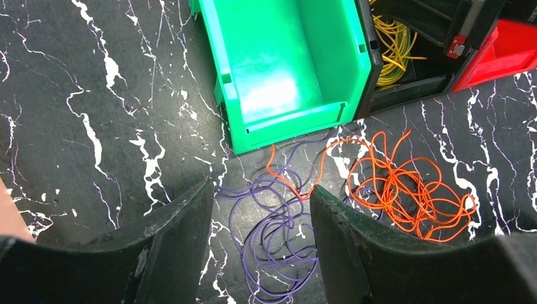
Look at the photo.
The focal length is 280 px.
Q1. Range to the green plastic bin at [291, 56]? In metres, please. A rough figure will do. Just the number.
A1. 0.28

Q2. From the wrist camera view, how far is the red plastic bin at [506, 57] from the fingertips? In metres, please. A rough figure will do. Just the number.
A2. 0.32

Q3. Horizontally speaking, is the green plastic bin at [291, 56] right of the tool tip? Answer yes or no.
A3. yes

